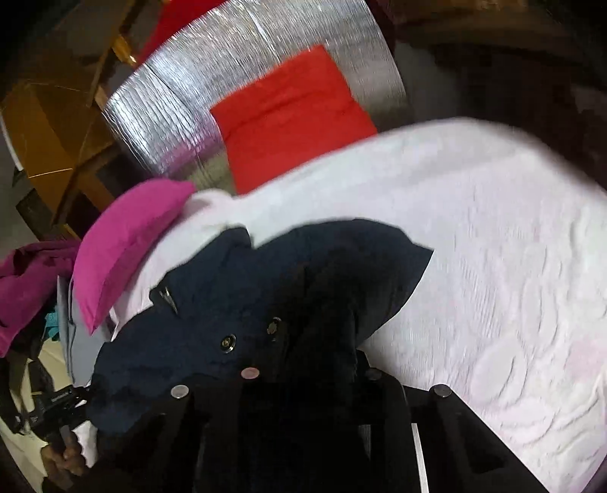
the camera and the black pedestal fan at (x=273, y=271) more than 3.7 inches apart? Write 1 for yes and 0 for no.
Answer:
No black pedestal fan visible
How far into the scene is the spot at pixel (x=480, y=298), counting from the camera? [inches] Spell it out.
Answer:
Six inches
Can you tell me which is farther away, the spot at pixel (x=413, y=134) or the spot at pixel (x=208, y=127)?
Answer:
The spot at pixel (x=208, y=127)
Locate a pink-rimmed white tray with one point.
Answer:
Not in view
